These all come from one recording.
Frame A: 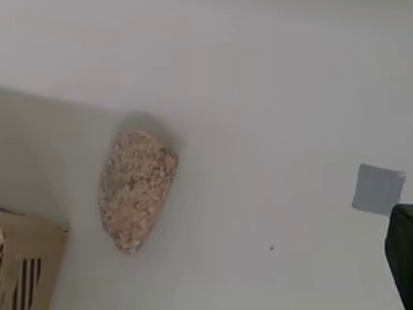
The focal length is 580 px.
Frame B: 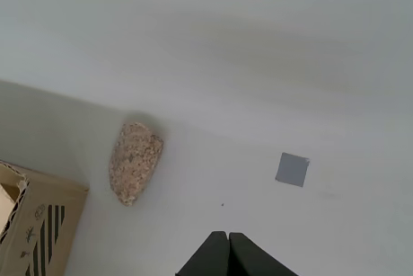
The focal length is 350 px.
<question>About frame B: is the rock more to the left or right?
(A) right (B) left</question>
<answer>(B) left</answer>
